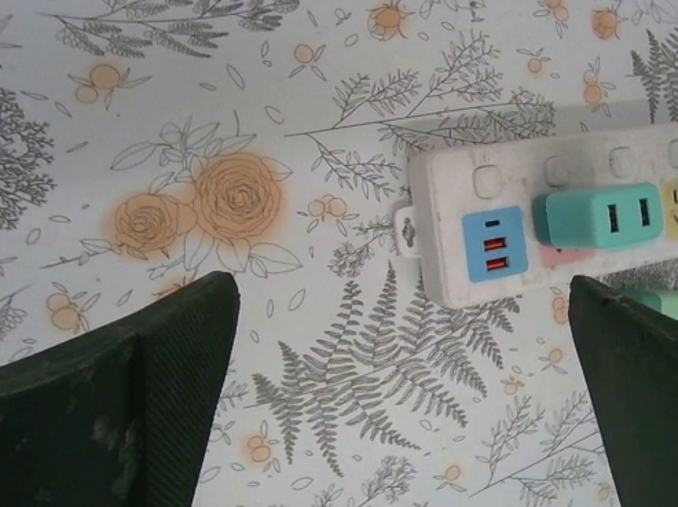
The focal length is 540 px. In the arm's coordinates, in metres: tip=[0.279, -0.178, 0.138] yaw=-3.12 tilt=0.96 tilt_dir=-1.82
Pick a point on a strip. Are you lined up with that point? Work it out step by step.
Strip: at (443, 209)
Where the gripper would land if lowered vertically: (312, 264)
Error right in the image ~ 0.057 m
Error up in the image ~ 0.027 m
Image right, in the arm's axes = (cos(yaw), sin(yaw)) = (cos(-3.12), sin(-3.12)) = (-1.000, -0.022)
Image up, in the arm's axes = (-sin(yaw), cos(yaw)) = (0.022, -1.000)
Move = error right * image right + error up * image up = 0.057 * (-1.000, -0.022) + 0.027 * (0.022, -1.000) = (-0.056, -0.028) m
Goal = tip + move = (0.279, -0.178) + (-0.056, -0.028) = (0.223, -0.206) m
Length of the move = sqrt((-0.056)**2 + (-0.028)**2) = 0.063 m
Lined up (within 0.02 m)? 0.063 >= 0.02, so no
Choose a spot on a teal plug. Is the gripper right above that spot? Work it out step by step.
Teal plug: at (601, 217)
Where the gripper would land if lowered vertically: (312, 264)
Error right in the image ~ 0.110 m
Error up in the image ~ 0.022 m
Image right, in the arm's axes = (cos(yaw), sin(yaw)) = (cos(-3.12), sin(-3.12)) = (-1.000, -0.022)
Image up, in the arm's axes = (-sin(yaw), cos(yaw)) = (0.022, -1.000)
Move = error right * image right + error up * image up = 0.110 * (-1.000, -0.022) + 0.022 * (0.022, -1.000) = (-0.110, -0.024) m
Goal = tip + move = (0.279, -0.178) + (-0.110, -0.024) = (0.169, -0.202) m
Length of the move = sqrt((-0.110)**2 + (-0.024)**2) = 0.113 m
Lined up (within 0.02 m)? 0.113 >= 0.02, so no
